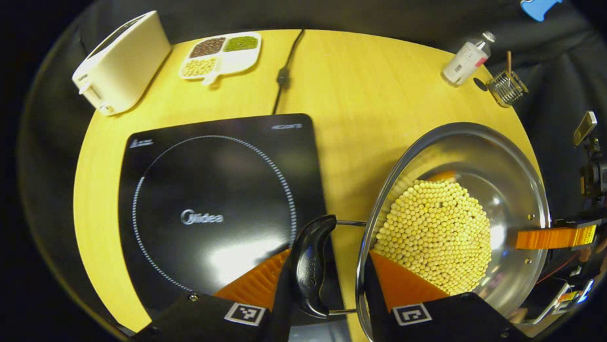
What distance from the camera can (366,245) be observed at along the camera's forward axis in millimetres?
125

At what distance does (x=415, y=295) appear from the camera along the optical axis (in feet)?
0.248

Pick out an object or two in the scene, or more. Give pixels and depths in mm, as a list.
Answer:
- pot (504, 175): 159 mm
- cooktop (174, 188): 209 mm

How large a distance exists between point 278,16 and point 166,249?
0.523 meters

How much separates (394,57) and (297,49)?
0.221 metres

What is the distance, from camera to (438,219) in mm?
177

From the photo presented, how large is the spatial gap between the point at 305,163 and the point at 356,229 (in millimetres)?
114

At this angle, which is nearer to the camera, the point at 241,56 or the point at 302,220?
the point at 302,220

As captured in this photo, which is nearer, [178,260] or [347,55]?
[178,260]

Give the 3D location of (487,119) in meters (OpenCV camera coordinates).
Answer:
(0.443, -0.142, 0.352)

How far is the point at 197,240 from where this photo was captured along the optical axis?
0.633 ft

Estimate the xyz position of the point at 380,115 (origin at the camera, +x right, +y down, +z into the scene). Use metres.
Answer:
(0.127, -0.105, 0.323)

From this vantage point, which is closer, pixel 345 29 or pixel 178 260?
pixel 178 260

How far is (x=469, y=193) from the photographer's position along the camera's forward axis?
0.606 ft

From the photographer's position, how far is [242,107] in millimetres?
311

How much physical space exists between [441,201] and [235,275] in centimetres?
23.1

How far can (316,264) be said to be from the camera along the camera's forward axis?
0.424ft

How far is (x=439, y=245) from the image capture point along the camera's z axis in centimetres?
16.6
